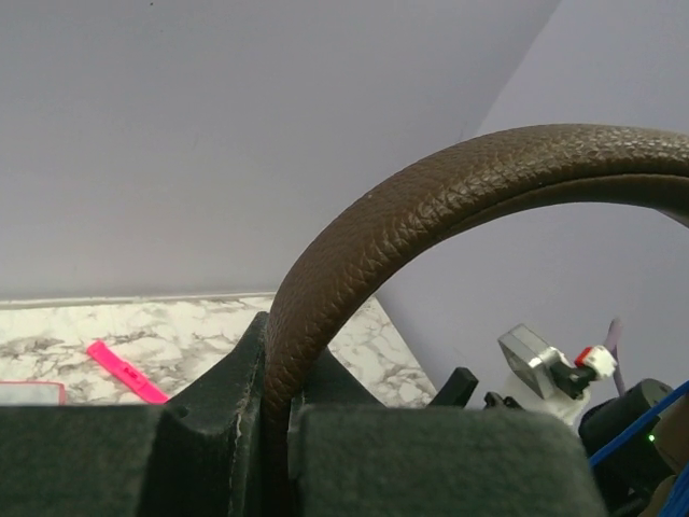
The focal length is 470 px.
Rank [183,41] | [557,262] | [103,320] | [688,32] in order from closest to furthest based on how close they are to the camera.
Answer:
[183,41], [688,32], [103,320], [557,262]

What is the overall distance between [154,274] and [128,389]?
212 millimetres

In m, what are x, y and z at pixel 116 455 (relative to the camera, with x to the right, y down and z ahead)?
(-0.015, 0.013, 0.030)

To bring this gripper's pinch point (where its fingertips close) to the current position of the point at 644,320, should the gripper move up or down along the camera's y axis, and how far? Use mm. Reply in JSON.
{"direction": "down", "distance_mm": 71}

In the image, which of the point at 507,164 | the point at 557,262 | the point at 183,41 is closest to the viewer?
the point at 507,164

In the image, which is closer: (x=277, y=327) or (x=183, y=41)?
(x=277, y=327)

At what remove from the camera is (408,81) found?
751 millimetres

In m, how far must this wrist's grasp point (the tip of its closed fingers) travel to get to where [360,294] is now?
0.07

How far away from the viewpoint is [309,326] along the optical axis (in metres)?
0.08

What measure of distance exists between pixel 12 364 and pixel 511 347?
26.11 inches

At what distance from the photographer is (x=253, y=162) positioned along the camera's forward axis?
2.377ft

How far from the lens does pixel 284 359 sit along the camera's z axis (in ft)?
0.28

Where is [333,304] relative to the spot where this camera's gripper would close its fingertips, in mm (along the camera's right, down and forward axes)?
(16, -12, -64)

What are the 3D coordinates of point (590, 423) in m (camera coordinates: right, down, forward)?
(0.193, 0.130, 0.377)

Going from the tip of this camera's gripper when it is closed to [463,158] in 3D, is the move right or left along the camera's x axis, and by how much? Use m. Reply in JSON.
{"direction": "right", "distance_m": 0.040}

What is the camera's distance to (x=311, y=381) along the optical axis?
3.45 inches

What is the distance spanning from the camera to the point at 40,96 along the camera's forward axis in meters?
0.52

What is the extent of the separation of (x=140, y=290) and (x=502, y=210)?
83.1 centimetres

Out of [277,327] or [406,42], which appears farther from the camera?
[406,42]

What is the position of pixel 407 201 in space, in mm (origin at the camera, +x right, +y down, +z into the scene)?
(11, -10, 83)

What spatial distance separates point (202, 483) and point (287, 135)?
0.71m

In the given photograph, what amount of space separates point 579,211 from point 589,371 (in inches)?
20.70

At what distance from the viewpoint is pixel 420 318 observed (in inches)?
41.58

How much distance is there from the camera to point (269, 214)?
0.82 meters

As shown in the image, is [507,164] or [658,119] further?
[658,119]

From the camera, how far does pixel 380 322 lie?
105.7 cm

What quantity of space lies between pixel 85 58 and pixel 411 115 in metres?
0.51
